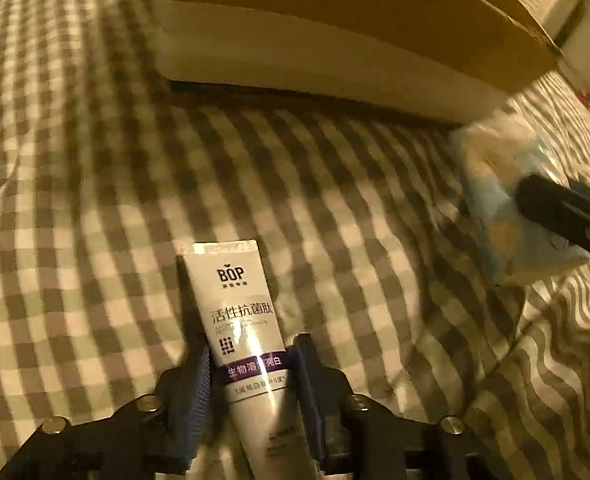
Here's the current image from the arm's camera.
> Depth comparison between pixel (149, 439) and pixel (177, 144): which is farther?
pixel (177, 144)
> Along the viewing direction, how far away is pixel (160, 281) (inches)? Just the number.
4.6
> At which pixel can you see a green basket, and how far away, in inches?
not in view
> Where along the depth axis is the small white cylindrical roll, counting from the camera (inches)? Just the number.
no small white cylindrical roll in this image
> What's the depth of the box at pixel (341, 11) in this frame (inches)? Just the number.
4.0
